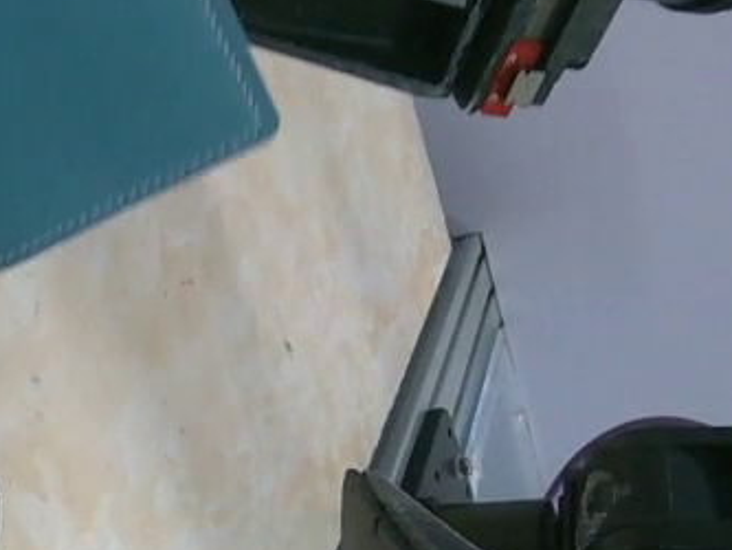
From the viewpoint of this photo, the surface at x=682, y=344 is 0.735 m away.
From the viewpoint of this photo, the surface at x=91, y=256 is 0.257 m away.
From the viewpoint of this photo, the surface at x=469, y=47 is 0.238 m away.
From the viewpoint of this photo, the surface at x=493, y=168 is 0.708 m away.
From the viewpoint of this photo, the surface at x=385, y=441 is 0.477 m away.
